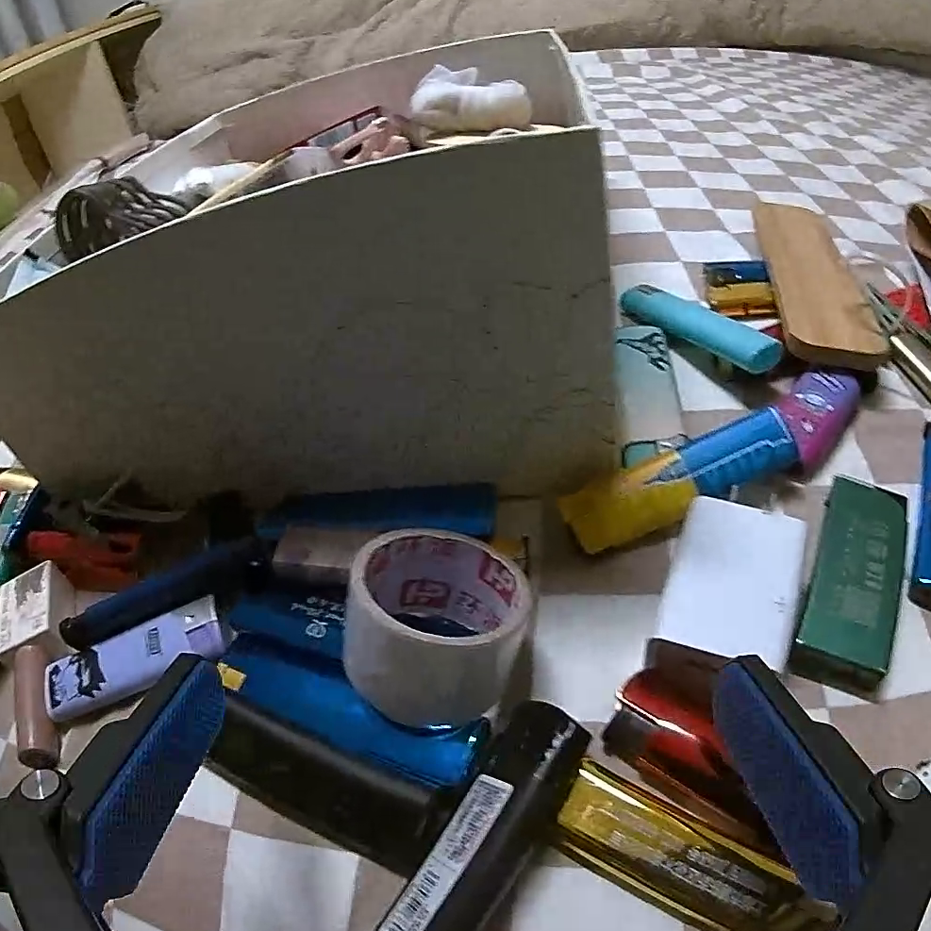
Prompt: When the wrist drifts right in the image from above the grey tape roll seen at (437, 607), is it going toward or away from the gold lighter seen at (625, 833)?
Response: toward

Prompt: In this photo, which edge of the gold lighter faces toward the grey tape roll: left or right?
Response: left

